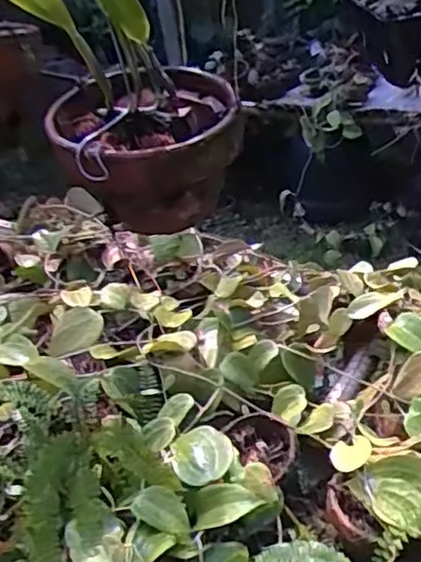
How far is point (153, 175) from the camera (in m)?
0.47
